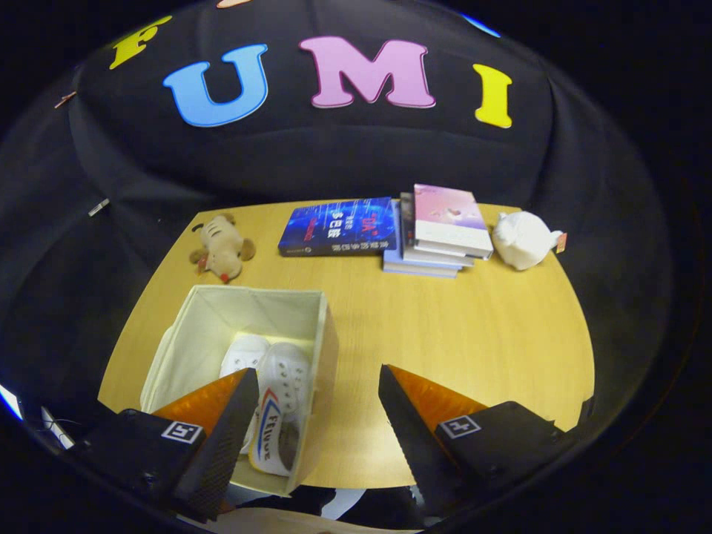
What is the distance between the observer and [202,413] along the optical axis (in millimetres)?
73

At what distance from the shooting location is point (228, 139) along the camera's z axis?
0.588 metres

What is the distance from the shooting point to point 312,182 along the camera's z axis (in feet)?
2.449

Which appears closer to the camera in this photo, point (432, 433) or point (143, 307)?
point (432, 433)

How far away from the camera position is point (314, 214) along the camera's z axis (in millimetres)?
598

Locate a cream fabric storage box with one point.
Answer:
[324,348]

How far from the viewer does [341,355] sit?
0.378 metres

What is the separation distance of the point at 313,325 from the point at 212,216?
2.272 feet

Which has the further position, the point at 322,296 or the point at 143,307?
the point at 143,307

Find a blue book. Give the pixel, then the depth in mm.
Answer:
(336, 226), 542 mm

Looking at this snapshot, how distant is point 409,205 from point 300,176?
37.1cm

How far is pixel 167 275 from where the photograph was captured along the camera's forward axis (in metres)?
0.547

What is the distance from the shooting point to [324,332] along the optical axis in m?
0.241

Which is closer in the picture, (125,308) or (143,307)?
(143,307)

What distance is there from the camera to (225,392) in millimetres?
96

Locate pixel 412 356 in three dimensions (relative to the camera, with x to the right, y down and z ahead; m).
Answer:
(0.099, 0.168, 0.374)

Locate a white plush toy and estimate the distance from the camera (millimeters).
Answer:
(524, 238), 447 millimeters

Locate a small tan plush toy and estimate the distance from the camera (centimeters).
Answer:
(222, 251), 50.8 centimeters

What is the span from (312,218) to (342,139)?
1.022ft

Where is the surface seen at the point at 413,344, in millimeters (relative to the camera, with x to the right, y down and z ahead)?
(102, 150, 391)

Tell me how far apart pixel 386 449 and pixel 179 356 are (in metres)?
0.330
